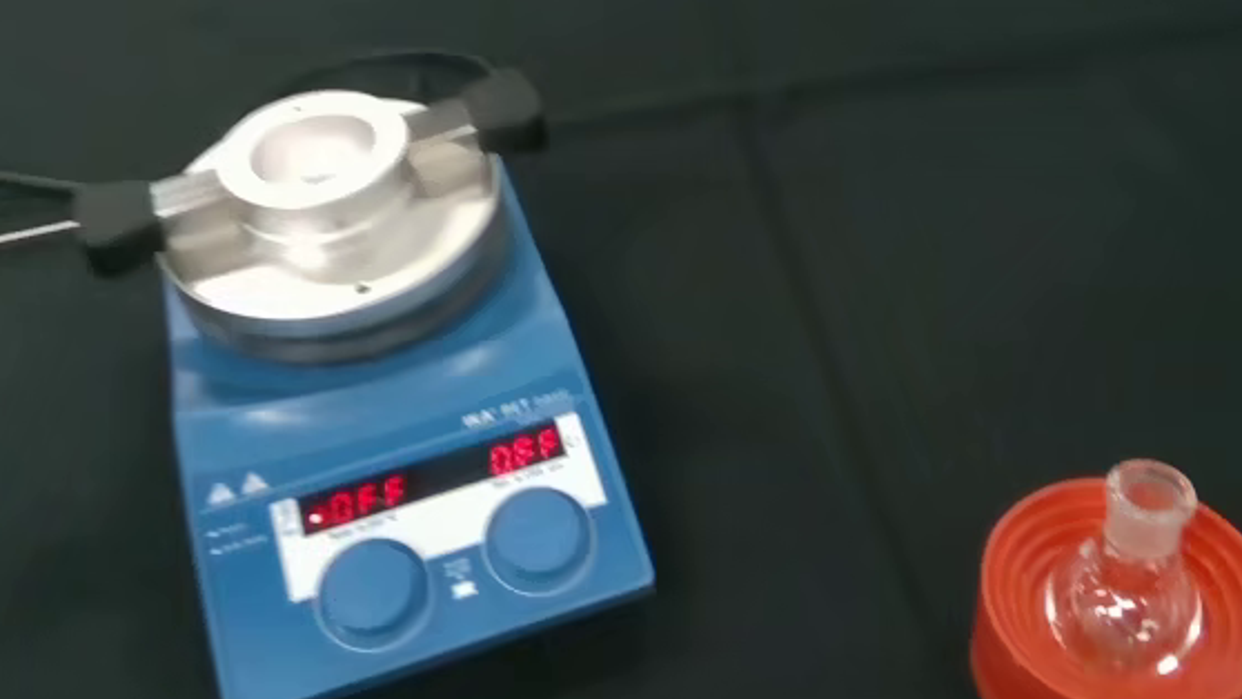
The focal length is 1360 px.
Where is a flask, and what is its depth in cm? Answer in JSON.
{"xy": [1125, 588], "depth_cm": 44.2}
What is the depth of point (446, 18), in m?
0.835
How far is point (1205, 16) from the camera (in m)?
0.776
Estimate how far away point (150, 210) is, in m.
0.542
